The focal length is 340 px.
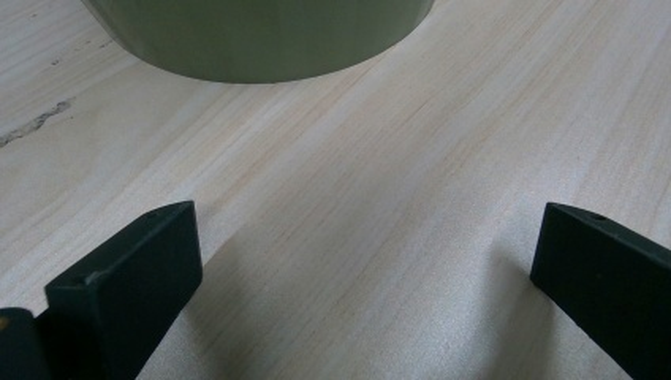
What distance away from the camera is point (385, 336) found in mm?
89

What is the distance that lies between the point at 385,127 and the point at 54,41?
0.138 metres

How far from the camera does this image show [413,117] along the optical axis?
0.121 meters

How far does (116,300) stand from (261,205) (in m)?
0.053

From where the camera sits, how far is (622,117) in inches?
4.76

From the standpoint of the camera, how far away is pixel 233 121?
12.0 cm

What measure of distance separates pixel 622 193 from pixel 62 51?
0.210 metres

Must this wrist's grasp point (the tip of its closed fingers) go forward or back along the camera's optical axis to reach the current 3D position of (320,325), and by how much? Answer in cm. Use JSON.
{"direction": "back", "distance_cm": 2.3}

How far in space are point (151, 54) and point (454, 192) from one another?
118 mm

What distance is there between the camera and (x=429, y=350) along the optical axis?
0.288ft

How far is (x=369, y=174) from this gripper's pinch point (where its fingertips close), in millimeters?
13

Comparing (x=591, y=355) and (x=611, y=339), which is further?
(x=591, y=355)

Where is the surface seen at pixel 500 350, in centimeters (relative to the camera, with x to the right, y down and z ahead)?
(4.2, 4.1, 8.8)

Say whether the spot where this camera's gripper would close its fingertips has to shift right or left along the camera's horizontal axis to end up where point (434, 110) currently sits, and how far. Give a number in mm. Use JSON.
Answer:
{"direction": "right", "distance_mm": 26}

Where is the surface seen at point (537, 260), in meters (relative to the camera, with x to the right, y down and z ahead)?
(0.052, 0.018, 0.088)

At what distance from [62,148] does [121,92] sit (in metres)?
0.028

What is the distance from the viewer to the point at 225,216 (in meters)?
0.104

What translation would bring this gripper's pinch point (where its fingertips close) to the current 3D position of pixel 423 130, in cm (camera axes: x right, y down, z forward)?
(2.1, -2.8, 0.5)

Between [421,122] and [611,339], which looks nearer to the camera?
[611,339]

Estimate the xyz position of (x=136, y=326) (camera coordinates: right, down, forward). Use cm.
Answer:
(-3.5, 2.4, 6.1)

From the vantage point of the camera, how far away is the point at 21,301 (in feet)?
0.305

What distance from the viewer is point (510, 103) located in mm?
124

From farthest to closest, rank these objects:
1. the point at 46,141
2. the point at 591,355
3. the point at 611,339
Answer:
the point at 46,141 > the point at 591,355 > the point at 611,339

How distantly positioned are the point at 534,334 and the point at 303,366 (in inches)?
2.39

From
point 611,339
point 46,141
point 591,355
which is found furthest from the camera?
point 46,141

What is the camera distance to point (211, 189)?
0.108 meters

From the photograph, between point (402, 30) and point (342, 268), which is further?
point (402, 30)
